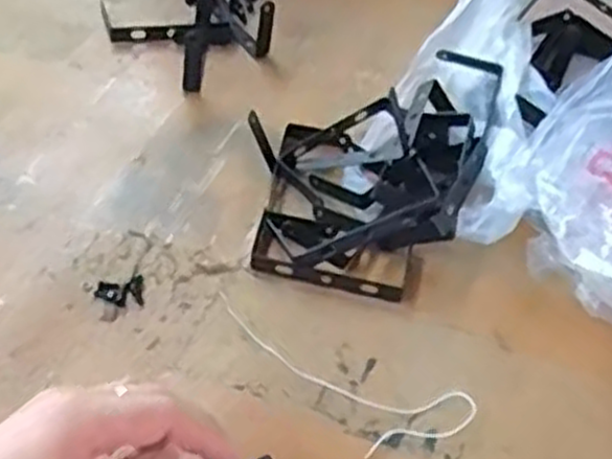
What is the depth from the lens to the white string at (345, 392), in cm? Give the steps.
Opposite edges: (220, 301), (478, 409)
Actual size parallel to the image plane ~ 16.3 cm
Size in pixels = sqrt((478 - 220)**2 + (409 - 301)**2) = 280 px
Focal length ~ 830 px
Depth = focal length * actual size / size in pixels = 830 * 16.3 / 280 = 48.3 cm
